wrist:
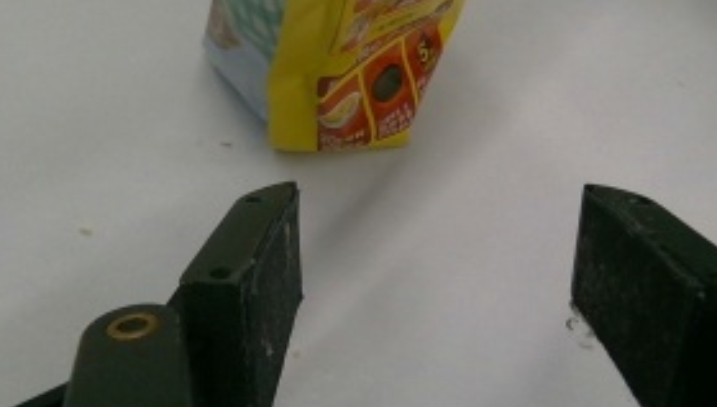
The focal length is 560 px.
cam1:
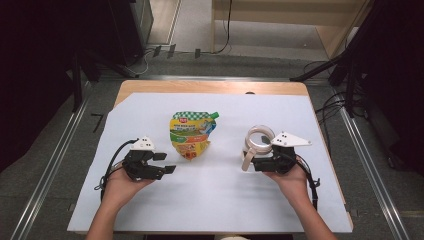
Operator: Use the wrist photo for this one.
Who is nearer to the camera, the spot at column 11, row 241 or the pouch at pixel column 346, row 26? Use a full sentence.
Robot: Comparing how far the spot at column 11, row 241 and the pouch at pixel column 346, row 26 are from the camera, the nearer is the pouch at pixel column 346, row 26.
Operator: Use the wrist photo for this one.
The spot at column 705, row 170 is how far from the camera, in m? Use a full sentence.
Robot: The spot at column 705, row 170 is at a depth of 0.200 m.
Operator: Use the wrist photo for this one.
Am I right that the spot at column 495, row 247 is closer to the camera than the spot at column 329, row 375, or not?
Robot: No
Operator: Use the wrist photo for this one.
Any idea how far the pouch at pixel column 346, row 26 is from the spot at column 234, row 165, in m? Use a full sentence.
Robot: The pouch at pixel column 346, row 26 and the spot at column 234, row 165 are 0.071 m apart.
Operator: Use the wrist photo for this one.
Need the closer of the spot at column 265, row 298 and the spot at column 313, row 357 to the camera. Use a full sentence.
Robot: Looking at the spot at column 265, row 298 and the spot at column 313, row 357, the camera sits closer to the spot at column 265, row 298.
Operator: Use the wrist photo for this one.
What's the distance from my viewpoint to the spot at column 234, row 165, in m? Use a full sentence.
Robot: The camera is separated from the spot at column 234, row 165 by 0.174 m.
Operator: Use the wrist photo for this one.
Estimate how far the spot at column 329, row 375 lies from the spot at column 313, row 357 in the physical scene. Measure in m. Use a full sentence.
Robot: The straight-line distance between the spot at column 313, row 357 and the spot at column 329, row 375 is 0.006 m.
